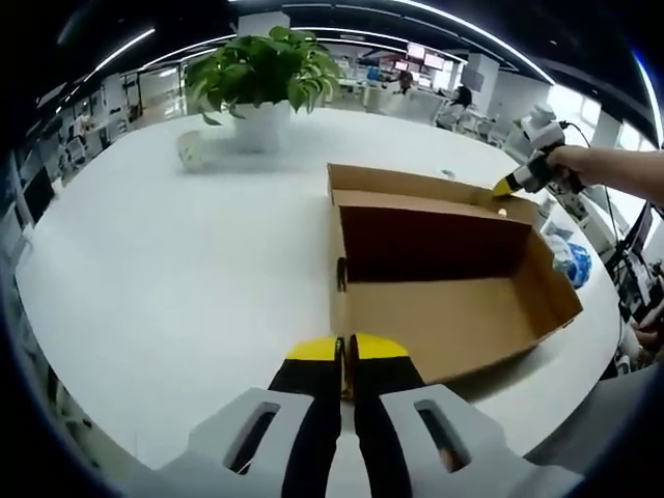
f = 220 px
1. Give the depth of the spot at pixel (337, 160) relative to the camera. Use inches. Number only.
18.4
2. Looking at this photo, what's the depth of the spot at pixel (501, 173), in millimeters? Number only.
622
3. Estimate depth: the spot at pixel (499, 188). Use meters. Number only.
0.295
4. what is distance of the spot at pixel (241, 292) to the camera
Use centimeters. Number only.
21.9
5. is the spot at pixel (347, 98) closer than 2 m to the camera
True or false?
false
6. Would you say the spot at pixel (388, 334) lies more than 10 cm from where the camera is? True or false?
true
